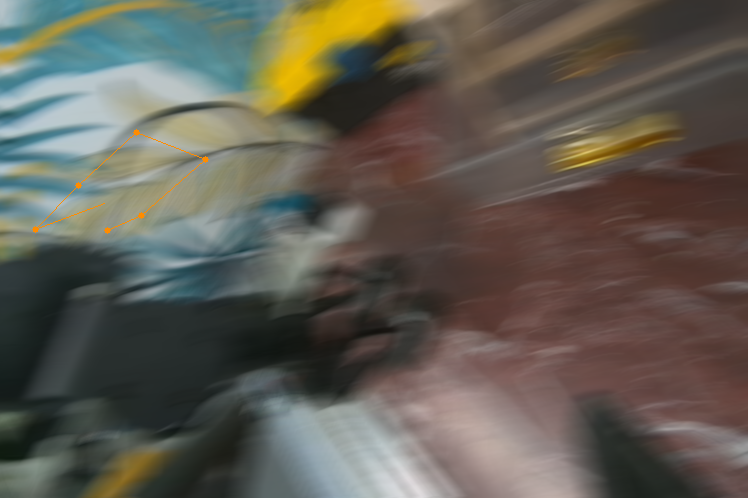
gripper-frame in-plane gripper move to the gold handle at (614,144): right by 96 mm and up by 43 mm
